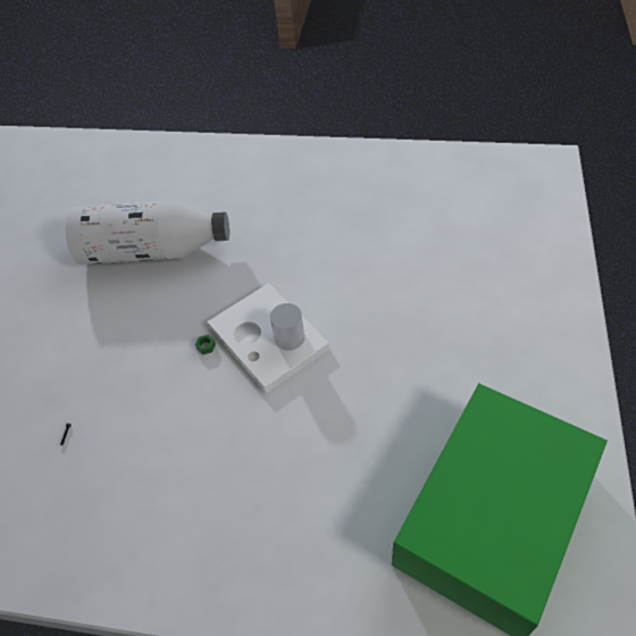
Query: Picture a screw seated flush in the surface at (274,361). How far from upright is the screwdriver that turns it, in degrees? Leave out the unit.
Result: 0
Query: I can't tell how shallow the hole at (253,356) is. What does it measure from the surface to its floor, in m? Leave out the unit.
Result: 0.006
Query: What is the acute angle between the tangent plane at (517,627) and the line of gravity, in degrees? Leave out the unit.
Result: 0
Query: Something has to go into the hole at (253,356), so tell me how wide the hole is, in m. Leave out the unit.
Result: 0.011
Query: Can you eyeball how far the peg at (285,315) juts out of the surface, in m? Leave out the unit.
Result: 0.034
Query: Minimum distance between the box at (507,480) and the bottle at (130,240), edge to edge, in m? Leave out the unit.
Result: 0.298
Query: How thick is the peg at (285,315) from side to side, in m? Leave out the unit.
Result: 0.028
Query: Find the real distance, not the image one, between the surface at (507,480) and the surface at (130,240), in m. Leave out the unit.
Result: 0.420
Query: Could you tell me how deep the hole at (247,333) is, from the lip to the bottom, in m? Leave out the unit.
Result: 0.006
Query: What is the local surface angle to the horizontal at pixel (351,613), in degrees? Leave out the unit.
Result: 0
